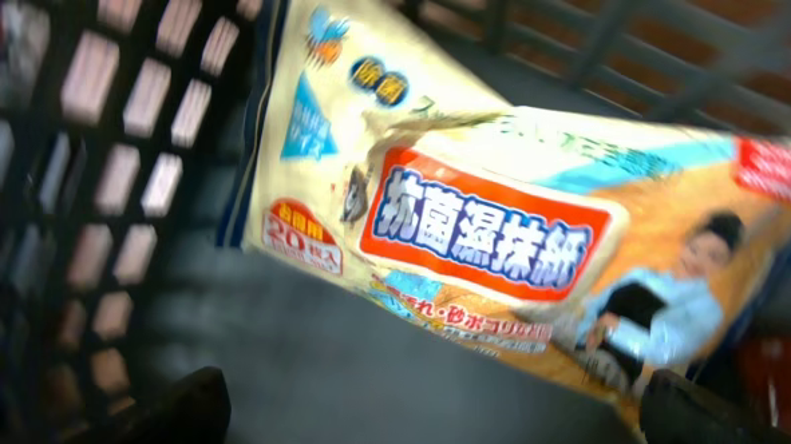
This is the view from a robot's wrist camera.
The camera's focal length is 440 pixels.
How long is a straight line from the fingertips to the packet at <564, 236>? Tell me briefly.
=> Right now, the packet at <564, 236> is 8.5 cm from the gripper tips.
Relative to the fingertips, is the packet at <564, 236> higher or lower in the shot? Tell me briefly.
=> The packet at <564, 236> is higher in the shot.
